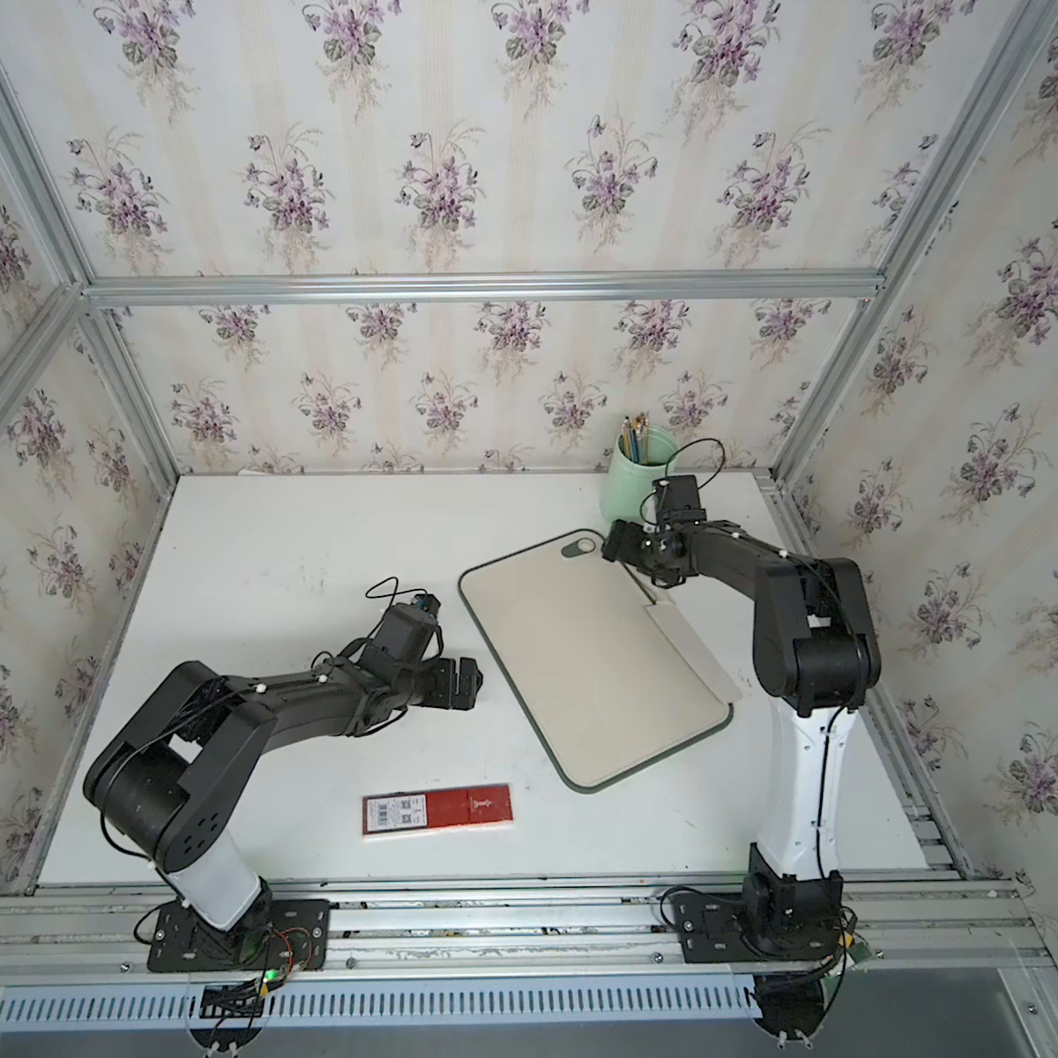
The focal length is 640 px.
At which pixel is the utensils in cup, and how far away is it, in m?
(635, 431), 1.049 m
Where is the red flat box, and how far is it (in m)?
(420, 809), 0.823 m
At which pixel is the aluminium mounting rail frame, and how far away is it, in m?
(492, 930), 0.763 m
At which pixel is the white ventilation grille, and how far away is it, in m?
(152, 1007), 0.704 m
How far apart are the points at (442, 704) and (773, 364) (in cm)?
80.9
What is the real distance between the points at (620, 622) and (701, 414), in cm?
45.0
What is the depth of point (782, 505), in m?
1.229
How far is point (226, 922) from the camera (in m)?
0.613
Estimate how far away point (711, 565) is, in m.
0.755
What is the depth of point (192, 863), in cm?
47.8
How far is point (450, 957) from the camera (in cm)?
73.4
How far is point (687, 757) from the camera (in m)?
0.886
